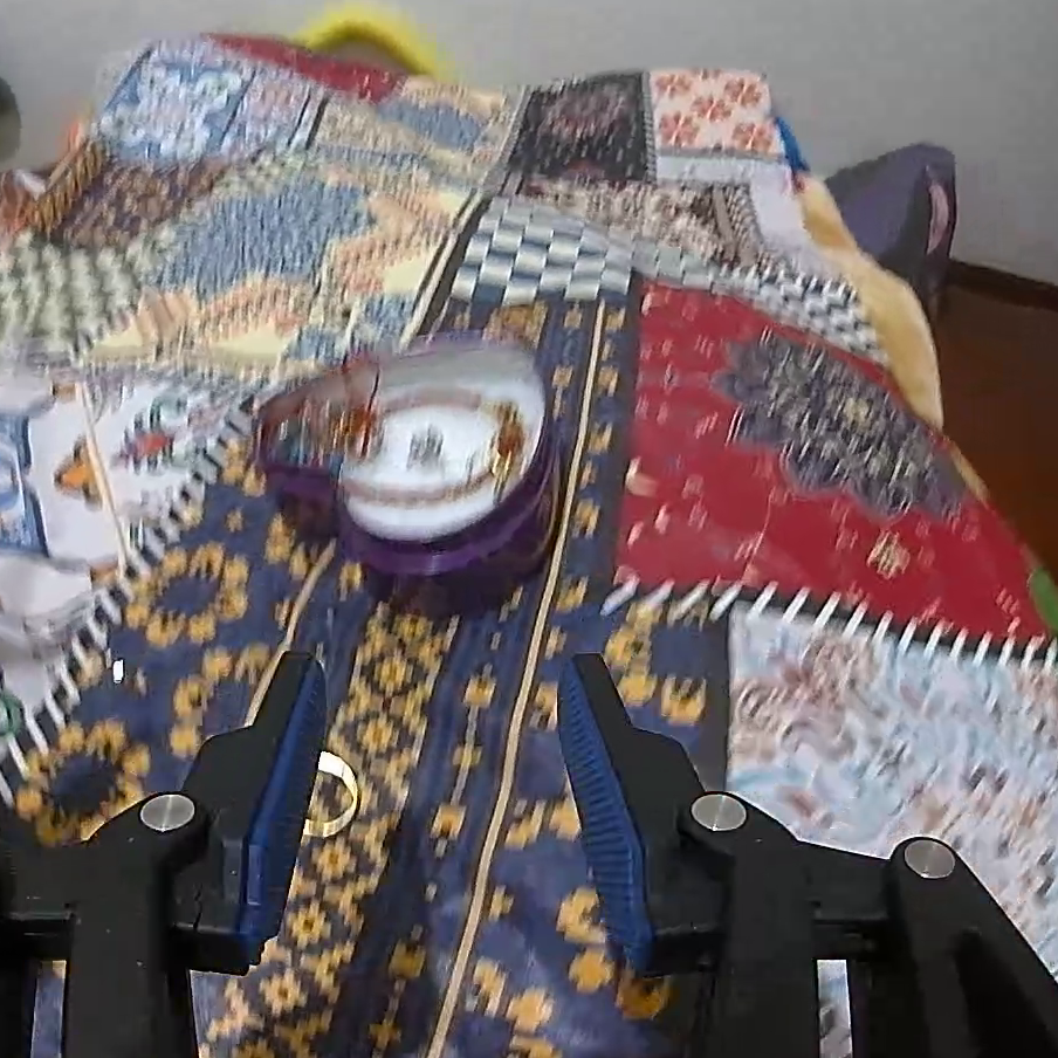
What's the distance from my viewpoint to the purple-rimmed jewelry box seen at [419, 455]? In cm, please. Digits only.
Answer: 23.2
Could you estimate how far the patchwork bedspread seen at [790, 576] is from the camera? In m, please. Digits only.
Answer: 0.196
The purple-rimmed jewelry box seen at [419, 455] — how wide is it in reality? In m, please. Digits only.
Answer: 0.083
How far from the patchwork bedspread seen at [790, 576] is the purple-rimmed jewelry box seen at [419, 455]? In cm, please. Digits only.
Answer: 12.2
